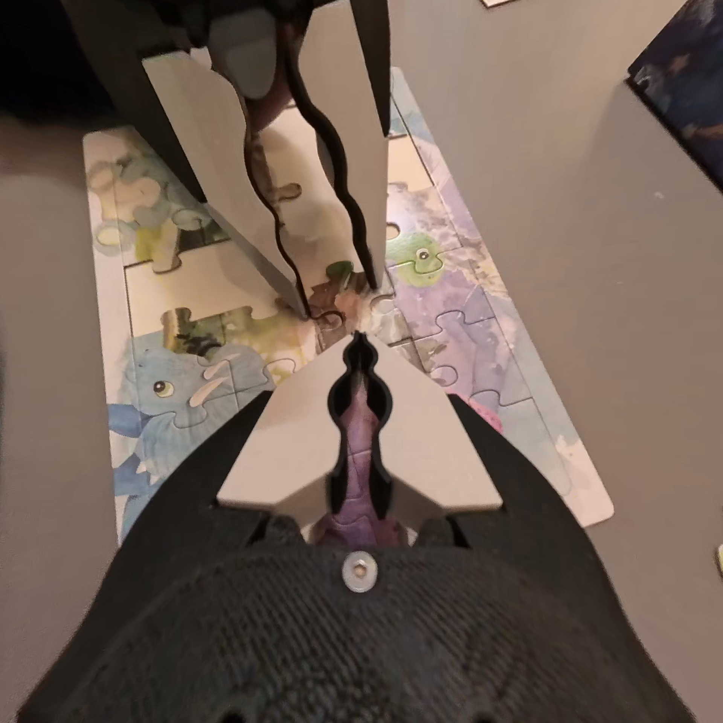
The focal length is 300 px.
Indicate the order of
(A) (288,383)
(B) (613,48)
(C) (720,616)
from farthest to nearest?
(B) (613,48), (C) (720,616), (A) (288,383)

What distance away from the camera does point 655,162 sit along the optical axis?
19.3cm

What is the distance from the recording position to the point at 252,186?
11.8 centimetres

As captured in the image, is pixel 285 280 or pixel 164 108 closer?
pixel 164 108

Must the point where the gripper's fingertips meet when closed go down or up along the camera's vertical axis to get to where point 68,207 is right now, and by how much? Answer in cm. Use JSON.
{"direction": "up", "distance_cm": 7.8}

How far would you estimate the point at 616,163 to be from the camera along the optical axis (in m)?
0.192

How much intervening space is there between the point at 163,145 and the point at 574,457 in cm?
21.2

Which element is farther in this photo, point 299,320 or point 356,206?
point 299,320

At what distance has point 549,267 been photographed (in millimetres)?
173

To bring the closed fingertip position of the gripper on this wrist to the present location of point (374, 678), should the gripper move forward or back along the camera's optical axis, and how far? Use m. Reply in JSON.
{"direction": "back", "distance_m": 0.113}

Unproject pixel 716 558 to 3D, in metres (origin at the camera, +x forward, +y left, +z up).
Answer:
(0.133, -0.155, -0.086)

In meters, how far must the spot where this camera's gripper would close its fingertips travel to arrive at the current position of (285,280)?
0.044

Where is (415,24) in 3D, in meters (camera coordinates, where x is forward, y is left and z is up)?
(0.228, -0.041, 0.253)

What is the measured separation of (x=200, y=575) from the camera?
0.049 meters

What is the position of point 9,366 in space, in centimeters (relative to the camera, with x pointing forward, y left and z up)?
(15.6, 18.1, -0.3)

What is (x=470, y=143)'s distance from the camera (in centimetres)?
19.7

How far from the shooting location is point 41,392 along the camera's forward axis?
15.3cm

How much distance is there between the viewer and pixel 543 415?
0.492 feet

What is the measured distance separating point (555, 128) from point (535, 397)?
0.184m

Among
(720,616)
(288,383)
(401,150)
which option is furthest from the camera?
(401,150)

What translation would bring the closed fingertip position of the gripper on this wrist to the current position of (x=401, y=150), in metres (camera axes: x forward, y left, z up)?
(0.043, -0.026, 0.121)

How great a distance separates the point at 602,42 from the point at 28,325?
1.376 feet

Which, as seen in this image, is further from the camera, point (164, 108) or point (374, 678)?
point (164, 108)

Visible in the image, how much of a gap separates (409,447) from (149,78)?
139mm

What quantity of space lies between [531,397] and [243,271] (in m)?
0.168

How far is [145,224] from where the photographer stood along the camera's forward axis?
17.9 cm

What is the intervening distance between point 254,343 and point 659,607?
21.7 cm
